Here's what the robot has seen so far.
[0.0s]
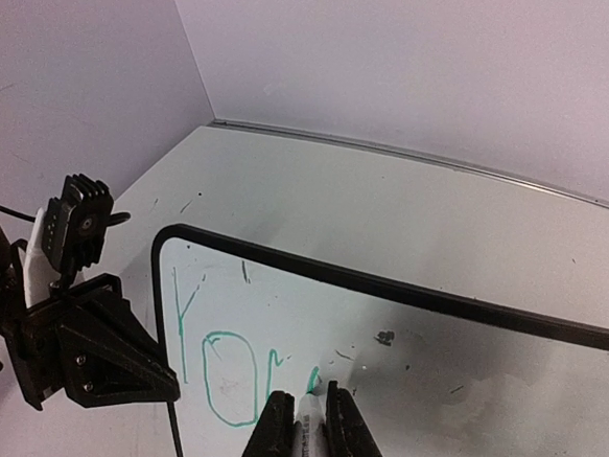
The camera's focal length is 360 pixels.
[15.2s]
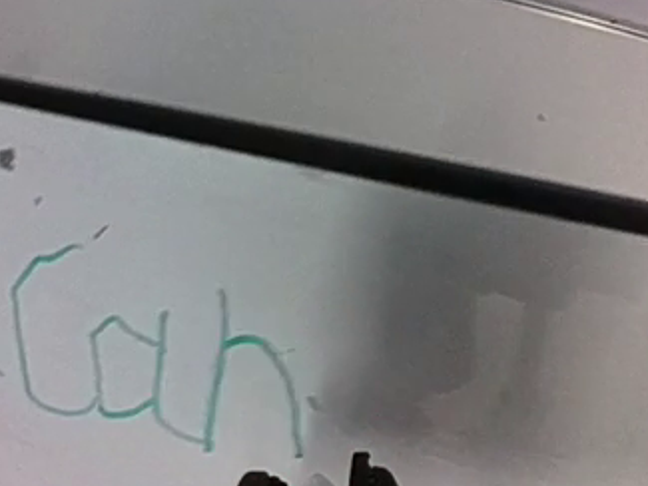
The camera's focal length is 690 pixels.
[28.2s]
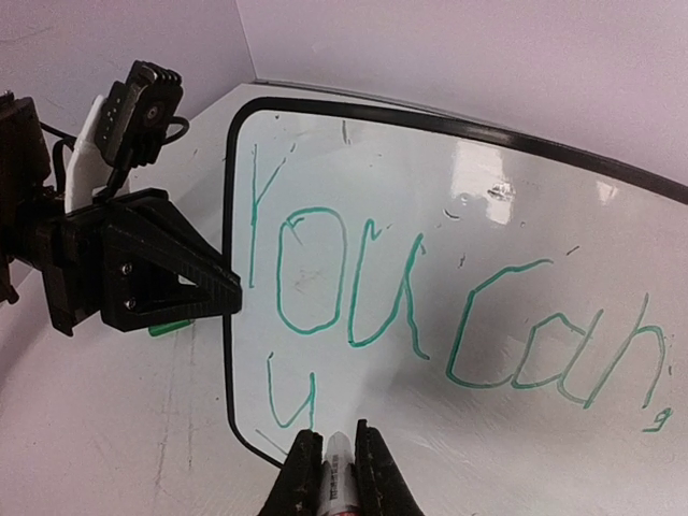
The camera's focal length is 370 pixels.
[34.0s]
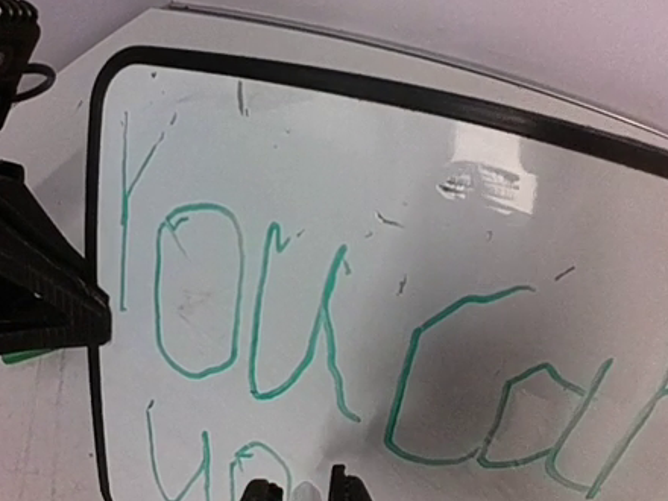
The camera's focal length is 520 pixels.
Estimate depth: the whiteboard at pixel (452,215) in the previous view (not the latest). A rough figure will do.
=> 12cm
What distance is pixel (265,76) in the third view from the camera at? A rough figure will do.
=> 65cm
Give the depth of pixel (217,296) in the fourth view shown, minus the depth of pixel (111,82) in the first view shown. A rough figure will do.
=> -34cm
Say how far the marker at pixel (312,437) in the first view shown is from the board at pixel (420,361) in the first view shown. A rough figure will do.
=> 5cm
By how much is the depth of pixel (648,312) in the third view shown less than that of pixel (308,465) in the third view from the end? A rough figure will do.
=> 7cm
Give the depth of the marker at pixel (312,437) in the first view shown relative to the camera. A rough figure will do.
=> 7cm
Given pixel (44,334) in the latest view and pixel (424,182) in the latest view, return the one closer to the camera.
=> pixel (424,182) in the latest view
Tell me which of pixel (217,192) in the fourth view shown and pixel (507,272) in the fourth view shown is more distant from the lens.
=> pixel (217,192) in the fourth view shown
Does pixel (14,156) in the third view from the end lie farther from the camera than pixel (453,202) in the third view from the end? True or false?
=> true
